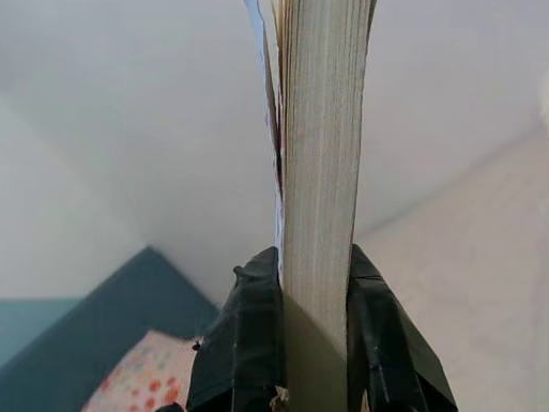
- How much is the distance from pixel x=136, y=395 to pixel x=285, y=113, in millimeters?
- 1133 millimeters.
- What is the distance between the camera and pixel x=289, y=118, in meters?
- 0.086 meters.
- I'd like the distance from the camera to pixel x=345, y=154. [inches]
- 3.3 inches.
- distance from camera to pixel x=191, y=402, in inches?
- 2.5 inches.
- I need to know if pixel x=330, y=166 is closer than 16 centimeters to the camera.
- Yes.
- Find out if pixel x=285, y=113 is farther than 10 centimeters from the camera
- No.
